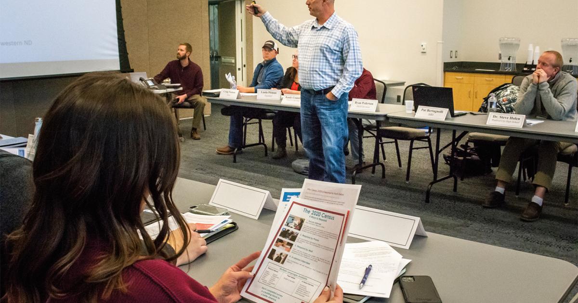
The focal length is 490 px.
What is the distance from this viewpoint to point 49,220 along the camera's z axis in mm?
734

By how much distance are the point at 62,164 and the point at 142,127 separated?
0.13 metres

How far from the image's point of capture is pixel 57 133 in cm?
72

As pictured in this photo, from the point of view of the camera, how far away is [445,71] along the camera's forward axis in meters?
6.48

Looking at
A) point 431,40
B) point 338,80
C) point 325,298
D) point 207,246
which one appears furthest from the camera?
point 431,40

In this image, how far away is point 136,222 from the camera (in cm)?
79

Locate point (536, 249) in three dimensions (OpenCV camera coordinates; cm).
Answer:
(141, 56, 278)

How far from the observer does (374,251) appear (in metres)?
1.27

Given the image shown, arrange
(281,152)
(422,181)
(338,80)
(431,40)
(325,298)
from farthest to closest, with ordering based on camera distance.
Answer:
(431,40)
(281,152)
(422,181)
(338,80)
(325,298)

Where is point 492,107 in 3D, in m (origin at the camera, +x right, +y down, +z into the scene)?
(1.49, -0.33, 3.58)

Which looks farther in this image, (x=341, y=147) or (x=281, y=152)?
(x=281, y=152)

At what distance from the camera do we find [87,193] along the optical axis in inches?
28.3

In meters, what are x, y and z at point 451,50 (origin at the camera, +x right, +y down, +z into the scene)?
(2.21, -1.37, 6.64)

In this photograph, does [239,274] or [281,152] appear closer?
[239,274]

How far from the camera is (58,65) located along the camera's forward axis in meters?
4.29

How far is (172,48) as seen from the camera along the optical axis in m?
7.34

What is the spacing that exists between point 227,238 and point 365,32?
20.3 feet

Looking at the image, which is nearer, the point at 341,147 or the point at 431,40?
the point at 341,147

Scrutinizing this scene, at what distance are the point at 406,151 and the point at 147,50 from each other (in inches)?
158

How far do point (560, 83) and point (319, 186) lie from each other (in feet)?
9.88

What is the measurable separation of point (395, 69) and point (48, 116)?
6.52 m

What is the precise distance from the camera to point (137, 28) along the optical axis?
682 centimetres

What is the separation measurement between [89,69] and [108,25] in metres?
0.45
